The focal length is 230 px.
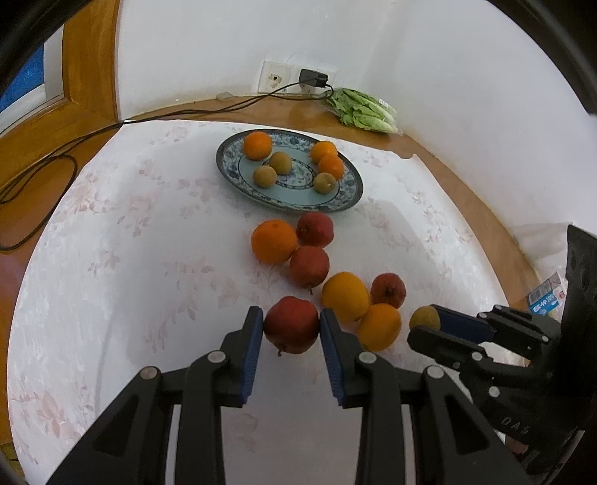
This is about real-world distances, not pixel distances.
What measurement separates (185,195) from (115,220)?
0.075 metres

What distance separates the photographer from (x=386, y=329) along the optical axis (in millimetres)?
145

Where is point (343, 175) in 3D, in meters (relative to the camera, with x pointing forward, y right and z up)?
(0.280, 0.071, 0.103)

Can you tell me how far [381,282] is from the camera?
0.171 metres

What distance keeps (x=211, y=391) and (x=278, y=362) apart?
87 millimetres

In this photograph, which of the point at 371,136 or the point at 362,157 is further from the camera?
the point at 371,136

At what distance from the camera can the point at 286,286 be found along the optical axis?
17.7 cm

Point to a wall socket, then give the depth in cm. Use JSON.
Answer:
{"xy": [276, 78], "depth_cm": 44.9}

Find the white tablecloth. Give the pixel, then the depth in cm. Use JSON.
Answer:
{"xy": [131, 243], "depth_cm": 16.0}

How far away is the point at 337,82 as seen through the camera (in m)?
0.565

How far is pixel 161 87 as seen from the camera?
30.3 cm

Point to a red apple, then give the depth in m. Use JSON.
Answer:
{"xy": [292, 330], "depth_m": 0.110}

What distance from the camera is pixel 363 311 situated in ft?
0.500

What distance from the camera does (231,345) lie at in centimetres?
8.7

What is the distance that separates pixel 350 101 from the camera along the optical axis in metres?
0.458

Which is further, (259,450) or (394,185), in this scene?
(394,185)

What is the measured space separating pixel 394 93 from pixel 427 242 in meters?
0.617

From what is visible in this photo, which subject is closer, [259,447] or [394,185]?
[259,447]

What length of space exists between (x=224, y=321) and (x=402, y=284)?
0.463 ft

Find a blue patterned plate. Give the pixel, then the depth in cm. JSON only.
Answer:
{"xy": [351, 194], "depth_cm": 25.2}

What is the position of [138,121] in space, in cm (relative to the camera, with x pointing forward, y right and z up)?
(28.9, -26.9, 23.9)
